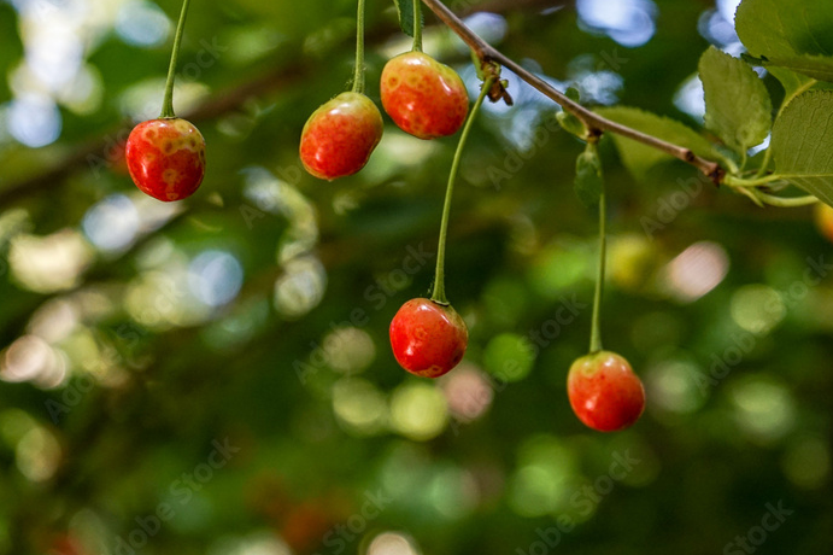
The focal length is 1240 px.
Query: What is the distance between the camera and the cherry stem at (451,194)?
Result: about 253 mm
Query: How far is the cherry pair at (363,123) from where the picture was taken?
Result: about 225 mm
Query: What distance is there between the fruit cluster at (357,133) and the cherry pair at (363,123)?
Result: about 2 mm
Query: Tell me if the fruit cluster at (357,133) is nearer to the camera than 100 mm.
Result: no
Query: So how far away from us is pixel (341,121) in this picture?
Result: about 225 mm
Query: Give me the range from the camera to pixel (180,151).
Result: about 237 mm
Query: Please report the distance between the lens and pixel (411,323).
Result: about 246 mm
Query: What's the range from the camera to pixel (187,171)?
Result: about 237 mm
